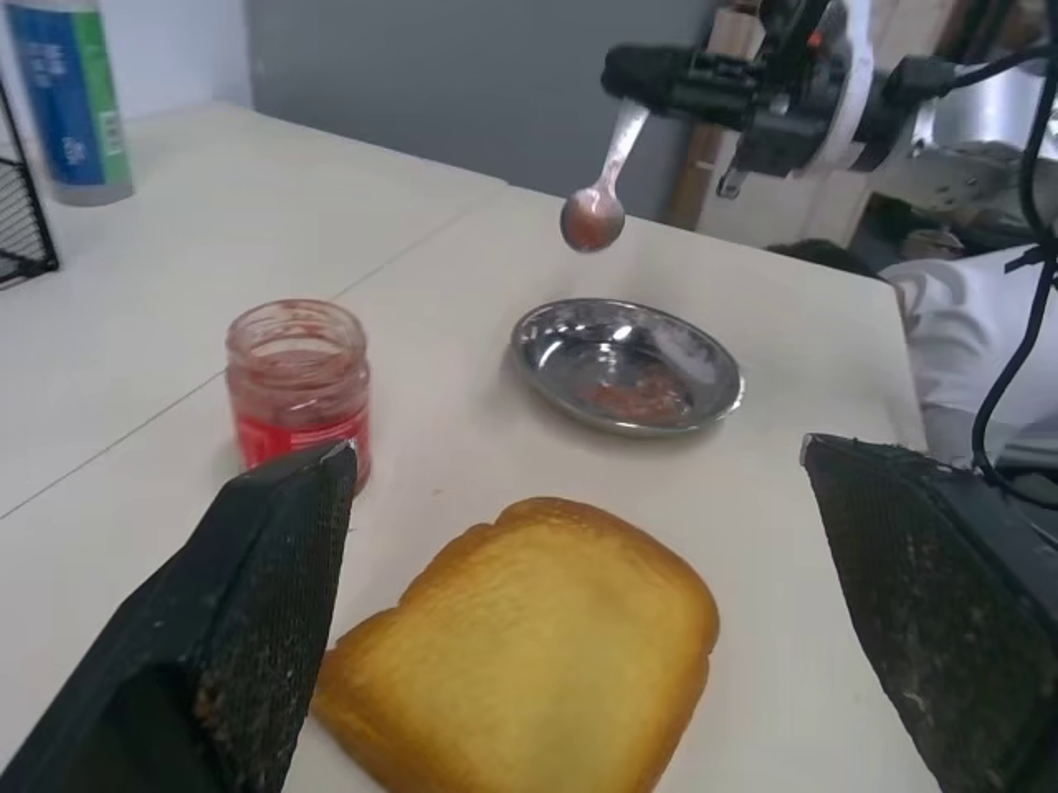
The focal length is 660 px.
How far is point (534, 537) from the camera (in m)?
0.260
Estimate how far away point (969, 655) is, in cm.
6.5
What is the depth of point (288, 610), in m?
0.071
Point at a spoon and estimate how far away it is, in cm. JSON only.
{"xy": [592, 213], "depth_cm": 28.5}
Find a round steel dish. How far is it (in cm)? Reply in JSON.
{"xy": [625, 367], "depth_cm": 40.5}
